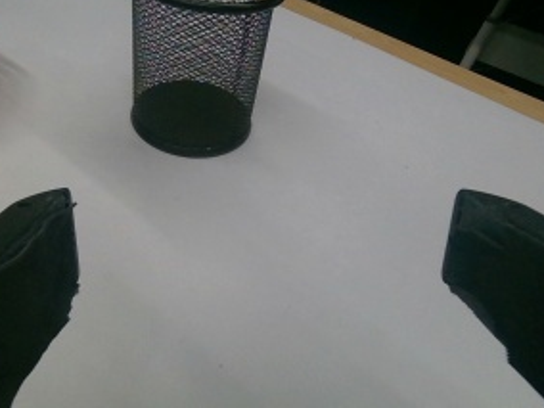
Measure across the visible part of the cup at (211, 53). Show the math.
Real size ≈ 7.5 cm
Edges: (133, 53), (263, 53)
Size in the image = 263 - 133 = 130 px
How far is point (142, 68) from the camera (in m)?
0.241
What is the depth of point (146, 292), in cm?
19.3
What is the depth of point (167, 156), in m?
0.263
